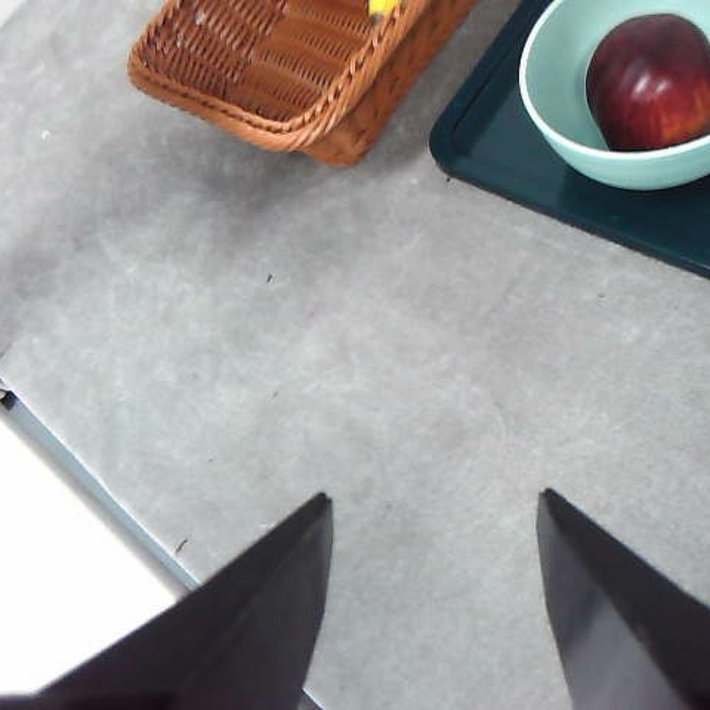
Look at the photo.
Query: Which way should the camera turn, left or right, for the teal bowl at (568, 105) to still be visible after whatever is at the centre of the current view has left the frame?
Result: right
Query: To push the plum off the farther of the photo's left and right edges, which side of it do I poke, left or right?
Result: right
